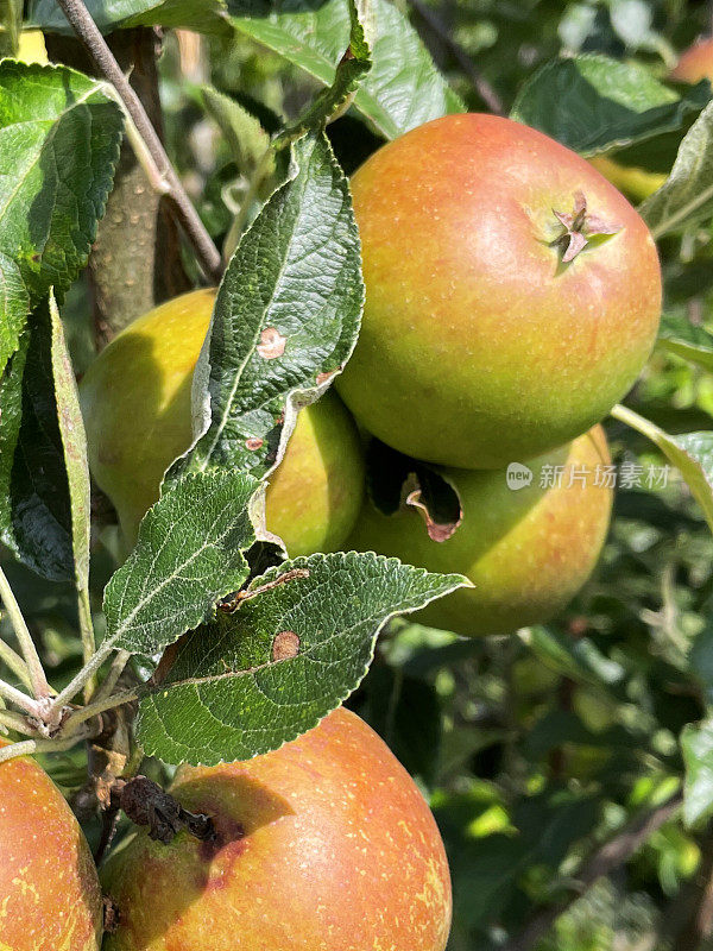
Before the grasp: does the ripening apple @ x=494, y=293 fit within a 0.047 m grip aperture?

No

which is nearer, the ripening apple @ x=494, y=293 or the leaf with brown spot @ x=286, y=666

The leaf with brown spot

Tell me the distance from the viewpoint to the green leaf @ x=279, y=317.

33.9 cm

